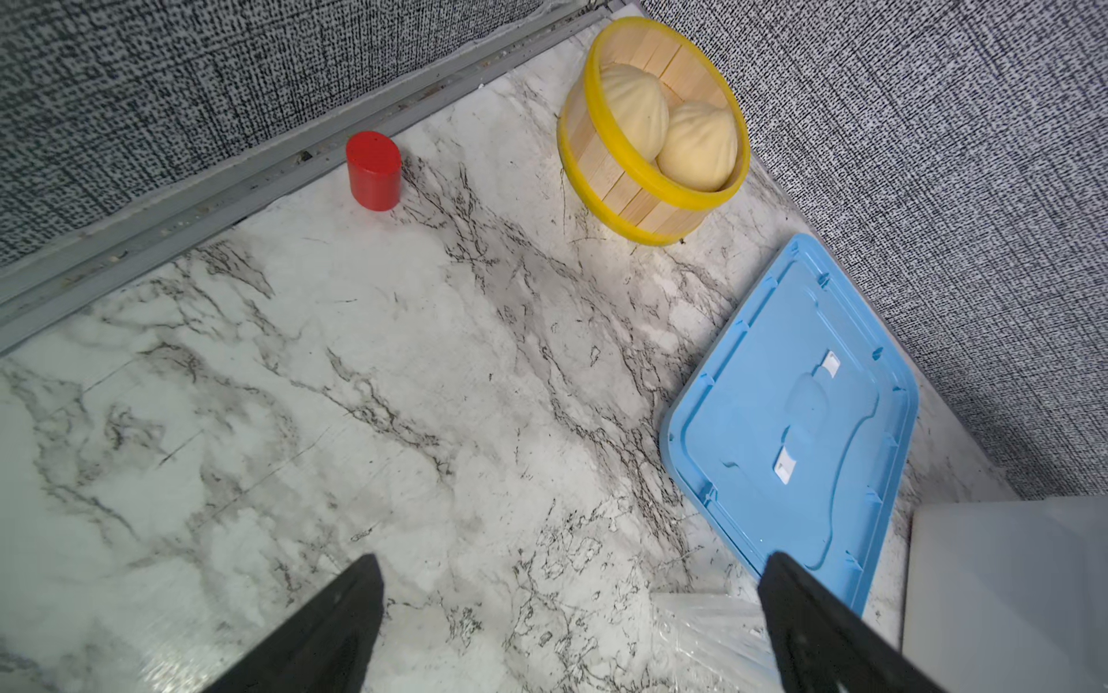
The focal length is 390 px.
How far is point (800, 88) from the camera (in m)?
0.44
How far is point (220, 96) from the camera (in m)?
0.24
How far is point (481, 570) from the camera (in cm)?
23.4
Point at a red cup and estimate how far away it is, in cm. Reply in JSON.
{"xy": [374, 171], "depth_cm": 22.8}
